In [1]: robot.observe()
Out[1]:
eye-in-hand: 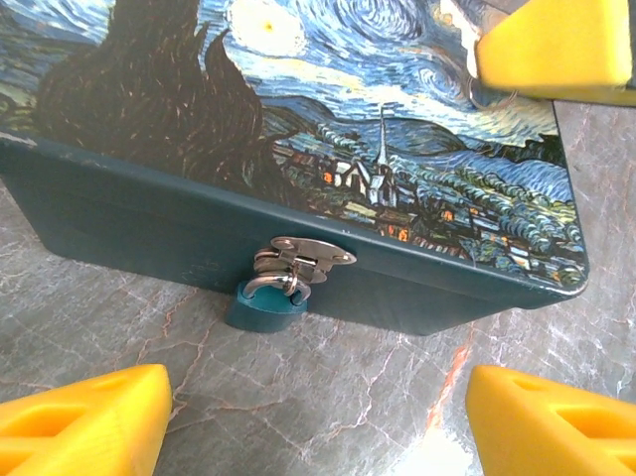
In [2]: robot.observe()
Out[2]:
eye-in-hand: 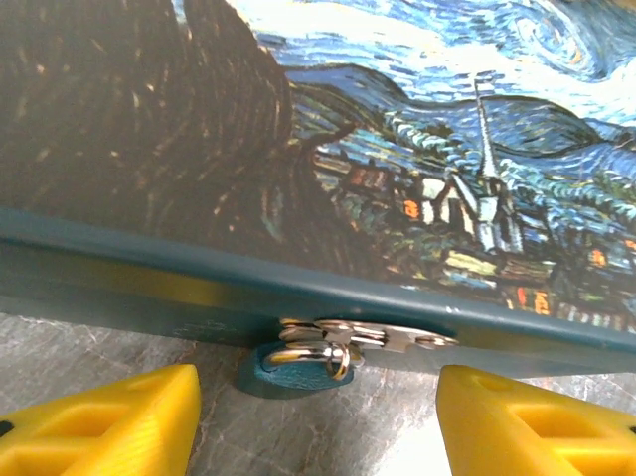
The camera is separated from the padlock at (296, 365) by 8.0 centimetres.
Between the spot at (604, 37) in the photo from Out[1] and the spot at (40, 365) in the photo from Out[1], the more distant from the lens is the spot at (40, 365) in the photo from Out[1].
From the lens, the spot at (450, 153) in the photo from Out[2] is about 6.2 centimetres away.
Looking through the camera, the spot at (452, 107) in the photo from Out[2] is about 6.6 centimetres away.
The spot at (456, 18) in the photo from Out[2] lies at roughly 7.6 centimetres from the camera.
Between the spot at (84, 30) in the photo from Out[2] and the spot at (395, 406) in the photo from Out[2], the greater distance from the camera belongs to the spot at (395, 406) in the photo from Out[2].
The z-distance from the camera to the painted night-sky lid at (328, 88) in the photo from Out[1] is 11.0 centimetres.
